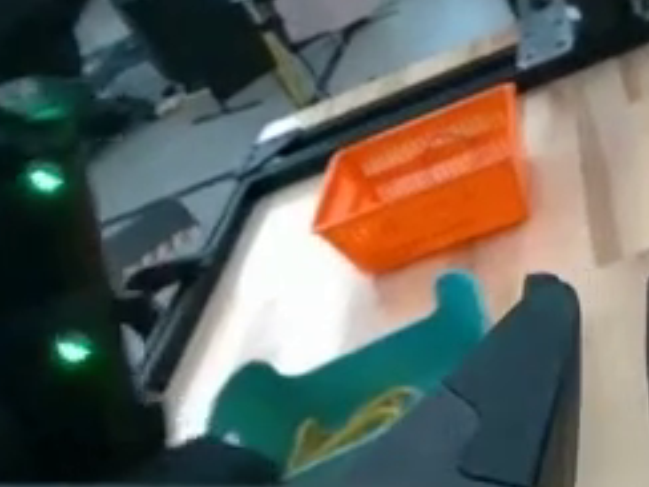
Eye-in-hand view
I want to know how far the spot at pixel (x=599, y=347) is from the camera. About 440 mm.
Work out how far the spot at pixel (x=211, y=278) is from the spot at pixel (x=538, y=429). About 684 mm.
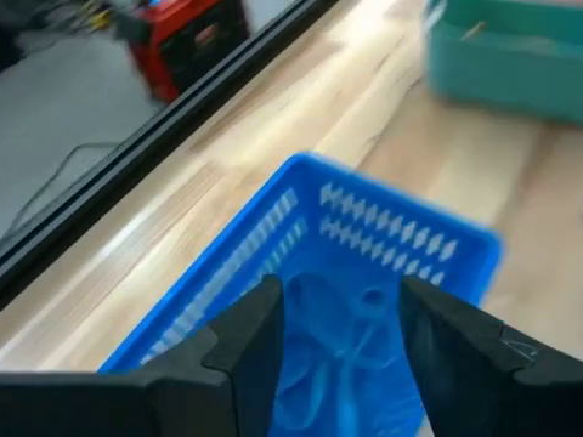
I want to know how far the spot at pixel (x=205, y=29) is from the camera. About 1529 mm.
Work out how far the spot at pixel (x=364, y=416) is from the spot at pixel (x=102, y=137). About 1743 mm.
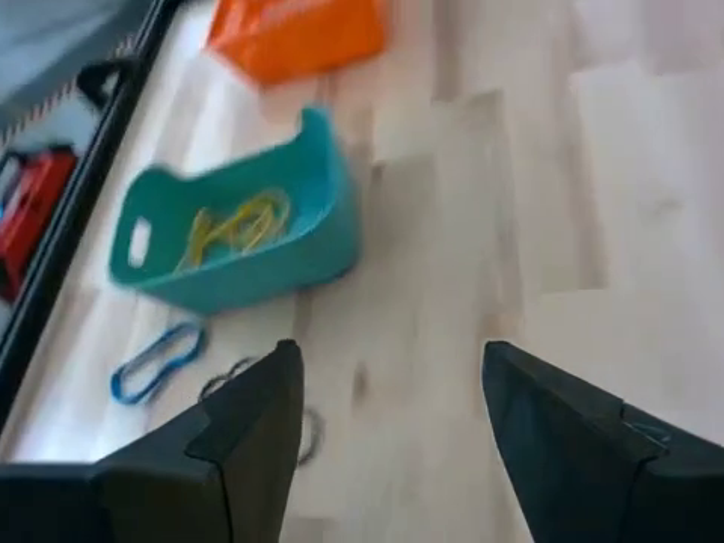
I want to know how far the spot at pixel (x=370, y=471) is from the camera. About 238 mm.
Work out how far the spot at pixel (x=32, y=115) is from the spot at pixel (x=171, y=411). About 3054 mm.
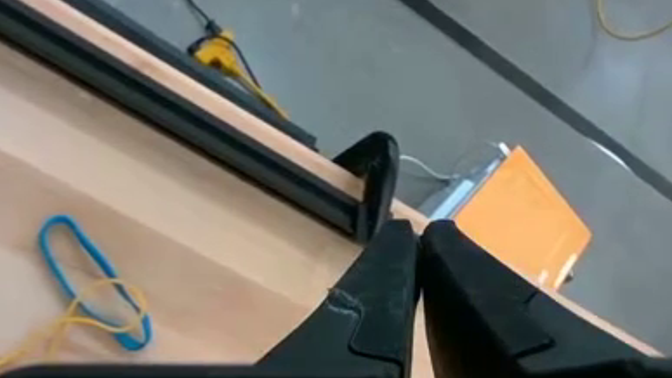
I want to know how far the spot at pixel (x=157, y=278) is from the camera. About 322 mm.
Work out how far the spot at pixel (x=144, y=151) is from the spot at pixel (x=605, y=66). About 1981 mm.
